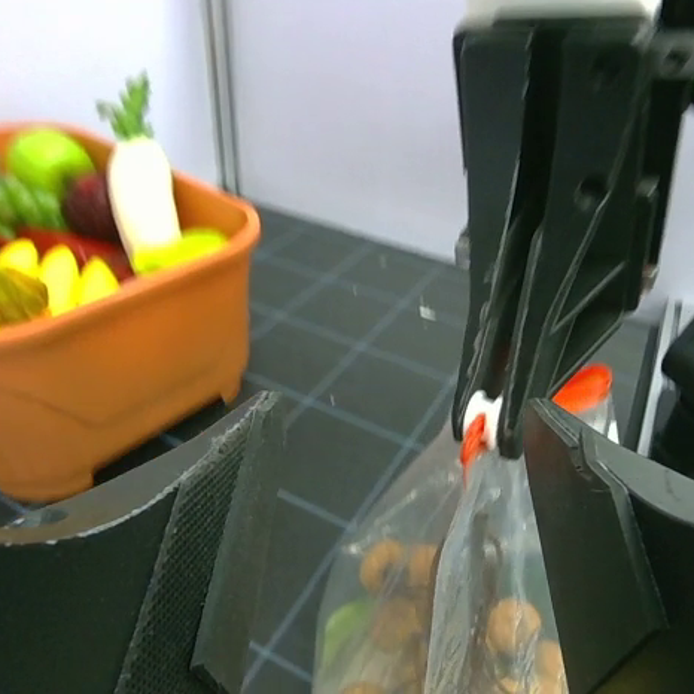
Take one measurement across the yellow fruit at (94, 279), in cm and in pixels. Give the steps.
True size ≈ 3.0 cm
Endpoints: (80, 287), (112, 271)
Size in the image = √((112 - 80)² + (287 - 271)²) = 36 px
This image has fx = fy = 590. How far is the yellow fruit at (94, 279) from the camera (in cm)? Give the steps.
Depth = focal length · true size / size in the image = 590 · 3.0 / 36 = 49.2 cm
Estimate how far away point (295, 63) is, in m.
0.83
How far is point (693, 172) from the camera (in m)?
0.70
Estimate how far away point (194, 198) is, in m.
0.55
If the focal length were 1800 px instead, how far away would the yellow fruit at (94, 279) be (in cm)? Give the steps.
Depth = focal length · true size / size in the image = 1800 · 3.0 / 36 = 150.0 cm
